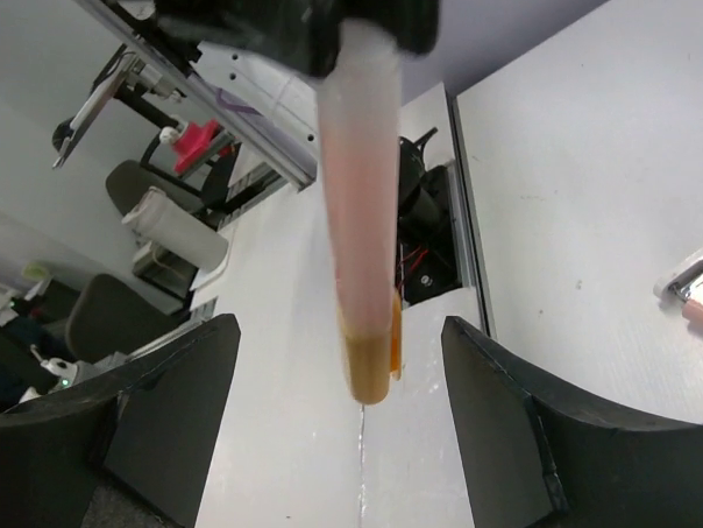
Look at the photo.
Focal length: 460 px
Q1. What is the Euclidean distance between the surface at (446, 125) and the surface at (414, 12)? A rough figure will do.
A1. The distance is about 61 centimetres.

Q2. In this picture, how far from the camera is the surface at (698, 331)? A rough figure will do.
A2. 32 centimetres, roughly.

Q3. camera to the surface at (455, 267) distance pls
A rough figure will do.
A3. Around 50 centimetres.

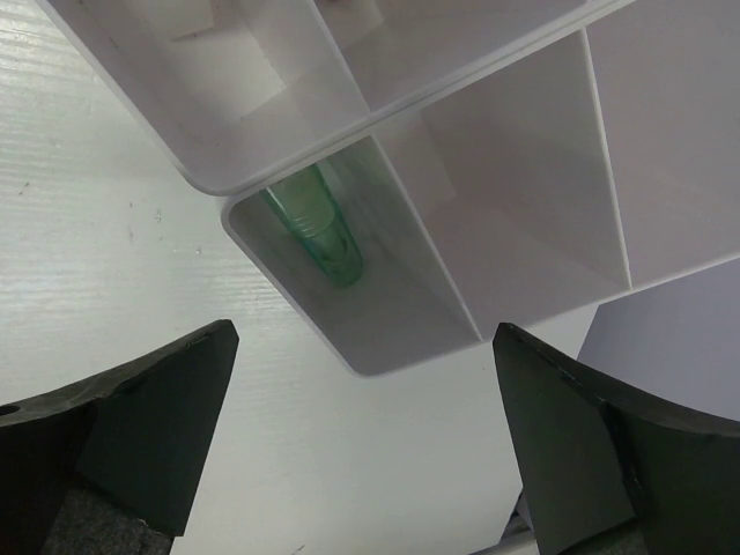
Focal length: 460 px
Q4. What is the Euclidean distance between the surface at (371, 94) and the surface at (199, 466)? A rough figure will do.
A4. The distance is about 11 centimetres.

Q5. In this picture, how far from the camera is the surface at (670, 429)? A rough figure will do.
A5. 6 centimetres, roughly.

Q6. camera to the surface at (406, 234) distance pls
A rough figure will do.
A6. Around 16 centimetres.

